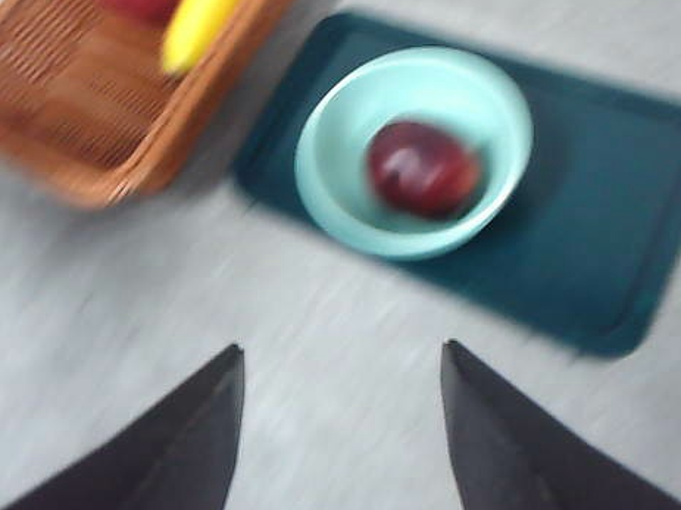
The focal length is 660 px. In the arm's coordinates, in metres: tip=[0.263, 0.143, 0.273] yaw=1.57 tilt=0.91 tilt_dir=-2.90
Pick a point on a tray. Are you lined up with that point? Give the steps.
Tray: pixel (574, 259)
Spot straight below the gripper: (482, 494)
Offset right in the picture ~ 0.062 m
Offset up in the picture ~ 0.117 m
Picture right, in the arm's axes = (cos(yaw), sin(yaw)) = (cos(1.57), sin(1.57)) = (0.001, 1.000)
Picture up, in the arm's axes = (-sin(yaw), cos(yaw)) = (-1.000, 0.001)
Move = offset right * picture right + offset up * picture up = 0.062 * (0.001, 1.000) + 0.117 * (-1.000, 0.001) = (-0.117, 0.062) m
Goal = tip + move = (0.263, 0.143) + (-0.117, 0.062) = (0.146, 0.205) m
Length of the move = sqrt((-0.117)**2 + 0.062**2) = 0.132 m
Lined up (within 0.02 m)? 0.132 >= 0.02, so no
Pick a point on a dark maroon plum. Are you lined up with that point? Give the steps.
Dark maroon plum: pixel (424, 174)
Spot straight below the gripper: (482, 494)
Offset right in the picture ~ -0.009 m
Offset up in the picture ~ 0.149 m
Picture right, in the arm's axes = (cos(yaw), sin(yaw)) = (cos(1.57), sin(1.57)) = (0.001, 1.000)
Picture up, in the arm's axes = (-sin(yaw), cos(yaw)) = (-1.000, 0.001)
Move = offset right * picture right + offset up * picture up = -0.009 * (0.001, 1.000) + 0.149 * (-1.000, 0.001) = (-0.149, -0.009) m
Goal = tip + move = (0.263, 0.143) + (-0.149, -0.009) = (0.114, 0.134) m
Length of the move = sqrt((-0.149)**2 + (-0.009)**2) = 0.149 m
Lined up (within 0.02 m)? 0.149 >= 0.02, so no
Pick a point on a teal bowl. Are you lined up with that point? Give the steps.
Teal bowl: pixel (447, 88)
Spot straight below the gripper: (482, 494)
Offset right in the picture ~ 0.006 m, ignoring height (the point only appears left of the landing spot because of the viewpoint)
Offset up in the picture ~ 0.212 m
Picture right, in the arm's axes = (cos(yaw), sin(yaw)) = (cos(1.57), sin(1.57)) = (0.001, 1.000)
Picture up, in the arm's axes = (-sin(yaw), cos(yaw)) = (-1.000, 0.001)
Move = offset right * picture right + offset up * picture up = 0.006 * (0.001, 1.000) + 0.212 * (-1.000, 0.001) = (-0.212, 0.006) m
Goal = tip + move = (0.263, 0.143) + (-0.212, 0.006) = (0.051, 0.149) m
Length of the move = sqrt((-0.212)**2 + 0.006**2) = 0.212 m
Lined up (within 0.02 m)? 0.212 >= 0.02, so no
